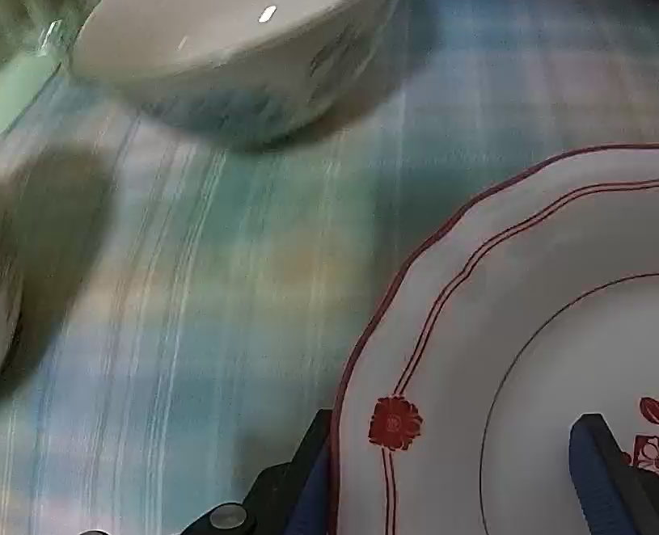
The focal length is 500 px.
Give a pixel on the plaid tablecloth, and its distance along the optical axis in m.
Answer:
(193, 294), 0.169 m

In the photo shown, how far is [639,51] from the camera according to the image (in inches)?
7.17

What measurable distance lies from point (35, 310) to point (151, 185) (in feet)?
0.242

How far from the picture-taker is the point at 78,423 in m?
0.157

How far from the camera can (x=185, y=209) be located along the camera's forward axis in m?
0.190

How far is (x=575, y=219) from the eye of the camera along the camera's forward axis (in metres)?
0.114

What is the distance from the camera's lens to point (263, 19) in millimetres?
194

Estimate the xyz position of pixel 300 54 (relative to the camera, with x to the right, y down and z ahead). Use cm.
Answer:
(-1.1, -5.8, 12.9)

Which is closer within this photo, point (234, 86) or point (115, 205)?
point (234, 86)

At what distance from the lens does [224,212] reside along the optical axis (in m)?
0.184

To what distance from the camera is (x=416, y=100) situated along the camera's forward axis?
19.0cm

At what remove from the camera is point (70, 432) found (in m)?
0.156

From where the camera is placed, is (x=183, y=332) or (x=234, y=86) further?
(x=183, y=332)

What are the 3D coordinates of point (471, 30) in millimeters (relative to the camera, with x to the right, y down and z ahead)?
(61, -113, 208)

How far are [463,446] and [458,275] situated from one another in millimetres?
40

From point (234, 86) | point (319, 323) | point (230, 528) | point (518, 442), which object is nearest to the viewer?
point (230, 528)

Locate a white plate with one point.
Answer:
(614,309)

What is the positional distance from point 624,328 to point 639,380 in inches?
0.59

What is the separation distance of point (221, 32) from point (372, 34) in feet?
0.272
